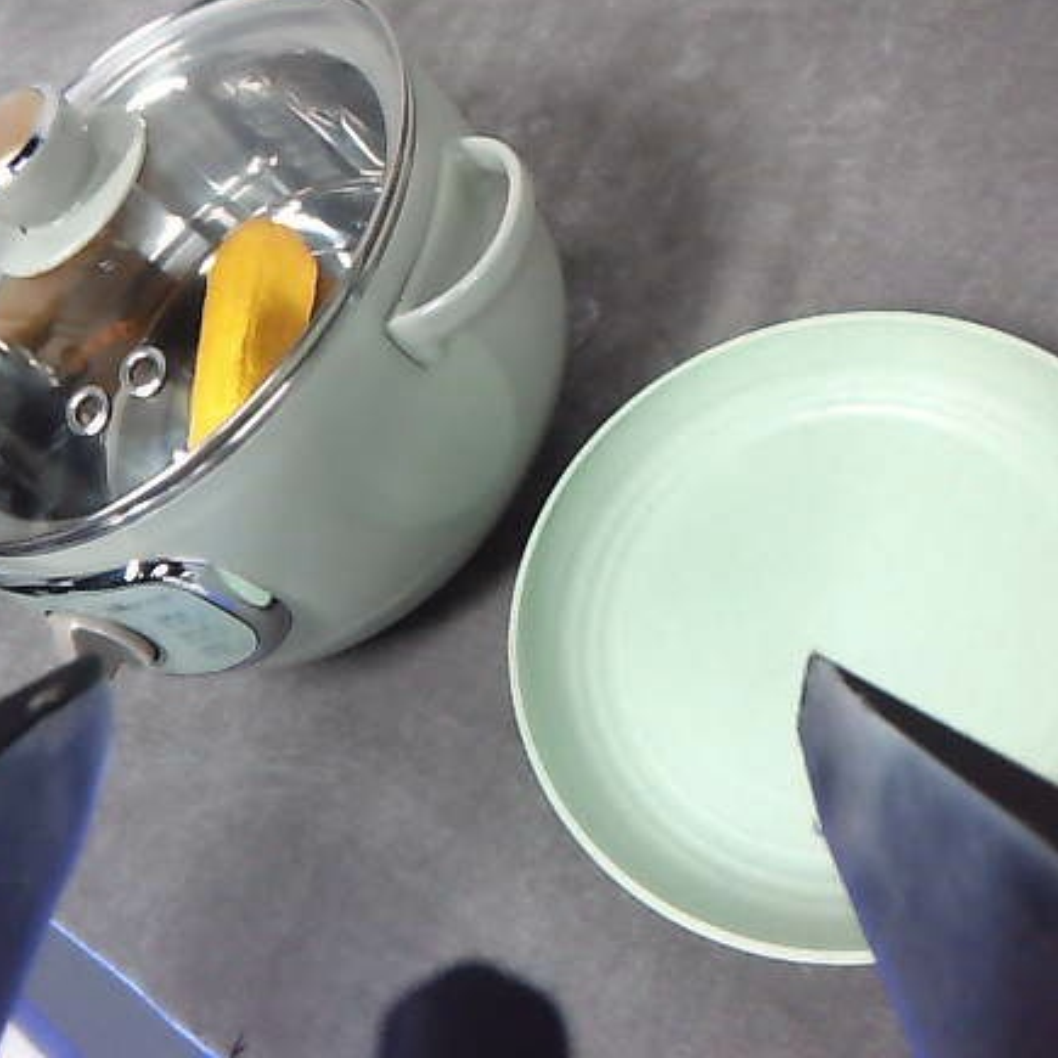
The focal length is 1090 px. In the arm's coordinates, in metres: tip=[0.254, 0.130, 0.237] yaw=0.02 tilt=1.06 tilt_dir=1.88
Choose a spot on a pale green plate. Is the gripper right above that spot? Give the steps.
Pale green plate: pixel (893, 492)
Going straight down, the gripper lands at: (825, 1004)
Error right in the picture: about 0.052 m
Error up in the picture: about 0.140 m
Picture right, in the arm's axes = (cos(yaw), sin(yaw)) = (cos(0.02), sin(0.02)) = (1.000, 0.020)
Picture up, in the arm's axes = (-sin(yaw), cos(yaw)) = (-0.020, 1.000)
Move = error right * picture right + error up * picture up = 0.052 * (1.000, 0.020) + 0.140 * (-0.020, 1.000) = (0.049, 0.141) m
Goal = tip + move = (0.254, 0.130) + (0.049, 0.141) = (0.303, 0.271) m
Length of the move = sqrt(0.049^2 + 0.141^2) = 0.149 m
Lined up (within 0.02 m)? 0.149 >= 0.02, so no
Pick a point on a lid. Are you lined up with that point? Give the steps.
Lid: pixel (251, 108)
Going straight down, the gripper lands at: (825, 1004)
Error right in the picture: about -0.140 m
Error up in the picture: about 0.315 m
Picture right, in the arm's axes = (cos(yaw), sin(yaw)) = (cos(0.02), sin(0.02)) = (1.000, 0.020)
Picture up, in the arm's axes = (-sin(yaw), cos(yaw)) = (-0.020, 1.000)
Move = error right * picture right + error up * picture up = -0.140 * (1.000, 0.020) + 0.315 * (-0.020, 1.000) = (-0.146, 0.312) m
Goal = tip + move = (0.254, 0.130) + (-0.146, 0.312) = (0.108, 0.442) m
Length of the move = sqrt((-0.146)^2 + 0.312^2) = 0.344 m
Lined up (within 0.02 m)? 0.344 >= 0.02, so no
